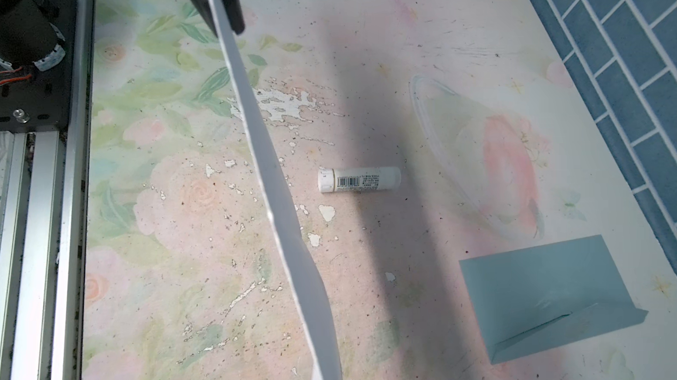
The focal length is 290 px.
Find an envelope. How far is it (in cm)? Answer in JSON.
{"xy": [546, 294], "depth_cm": 36.1}
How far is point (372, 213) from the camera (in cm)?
35.7
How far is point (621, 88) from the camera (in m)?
0.46
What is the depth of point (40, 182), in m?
0.31
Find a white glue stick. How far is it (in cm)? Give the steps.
Pixel: (358, 178)
Opposite edges: (317, 180), (401, 178)
Apparent size = √((401 − 317)² + (180 − 178)²) = 84 px
Physical size ≈ 10.1 cm
Distance = focal length × physical size ÷ apparent size = 290 × 10.1 ÷ 84 = 34.9 cm
